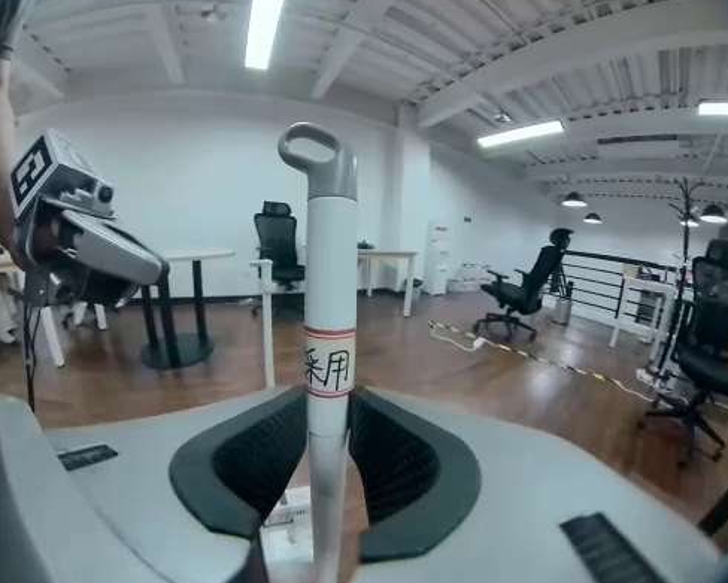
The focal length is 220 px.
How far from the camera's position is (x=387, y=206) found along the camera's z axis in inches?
149.35

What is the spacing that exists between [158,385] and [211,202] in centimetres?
240.6

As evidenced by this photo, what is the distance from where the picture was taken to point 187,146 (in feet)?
6.861

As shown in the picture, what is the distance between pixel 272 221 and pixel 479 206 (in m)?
4.763

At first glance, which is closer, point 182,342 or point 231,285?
point 182,342

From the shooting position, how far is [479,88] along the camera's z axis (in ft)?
7.324

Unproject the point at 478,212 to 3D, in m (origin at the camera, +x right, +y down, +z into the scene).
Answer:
(2.760, -1.815, 5.048)

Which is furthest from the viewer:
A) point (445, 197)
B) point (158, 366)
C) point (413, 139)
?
point (445, 197)

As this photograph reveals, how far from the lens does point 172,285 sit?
248.9 centimetres

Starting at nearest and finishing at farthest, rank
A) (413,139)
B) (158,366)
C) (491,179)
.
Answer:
(158,366) < (413,139) < (491,179)

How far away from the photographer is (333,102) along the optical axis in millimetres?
2845

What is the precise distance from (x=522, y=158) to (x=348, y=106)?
499.5cm

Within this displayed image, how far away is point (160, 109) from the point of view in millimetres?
1724

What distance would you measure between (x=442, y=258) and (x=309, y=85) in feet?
12.326

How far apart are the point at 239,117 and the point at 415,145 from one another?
2.878m

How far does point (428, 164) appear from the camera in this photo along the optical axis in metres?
3.710

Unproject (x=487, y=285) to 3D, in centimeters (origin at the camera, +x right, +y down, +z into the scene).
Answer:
(151.6, -5.4, 269.4)

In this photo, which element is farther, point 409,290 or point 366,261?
point 366,261

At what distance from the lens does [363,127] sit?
3199 mm

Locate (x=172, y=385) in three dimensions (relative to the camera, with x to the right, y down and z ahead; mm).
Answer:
(-1273, 685, 1175)

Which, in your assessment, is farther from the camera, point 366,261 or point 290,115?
point 366,261

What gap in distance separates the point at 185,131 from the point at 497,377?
175.01 inches

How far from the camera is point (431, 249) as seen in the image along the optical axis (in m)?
4.247
